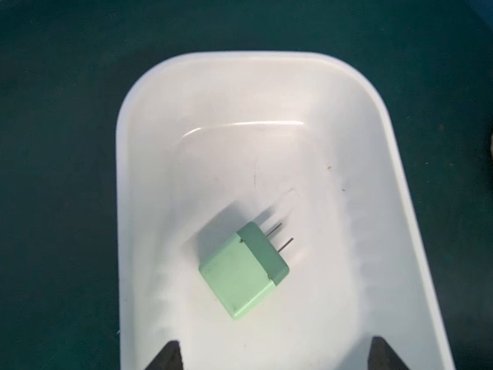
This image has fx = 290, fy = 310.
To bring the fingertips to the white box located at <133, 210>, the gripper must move 73 mm left, 3 mm up and 63 mm forward.
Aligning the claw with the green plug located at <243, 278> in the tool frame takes 20 mm left and 49 mm down.
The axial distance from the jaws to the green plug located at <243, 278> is 71 mm.
